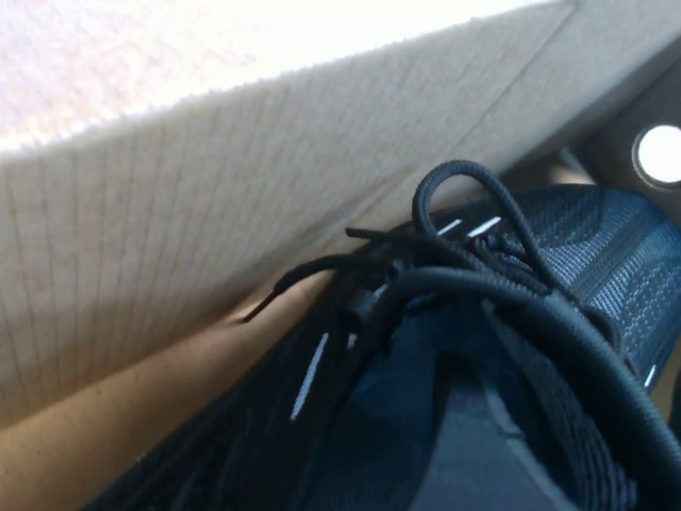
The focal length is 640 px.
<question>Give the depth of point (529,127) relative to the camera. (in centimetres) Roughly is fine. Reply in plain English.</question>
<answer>Point (529,127) lies at roughly 22 cm from the camera.</answer>
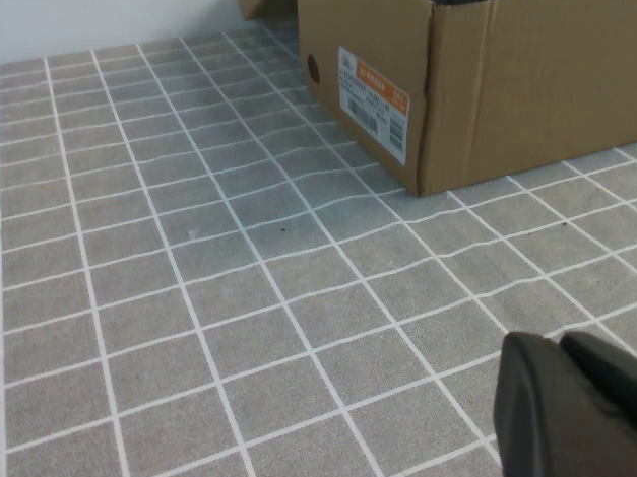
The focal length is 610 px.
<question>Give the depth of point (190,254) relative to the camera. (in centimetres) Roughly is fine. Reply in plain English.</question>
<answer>Point (190,254) lies at roughly 38 cm from the camera.</answer>
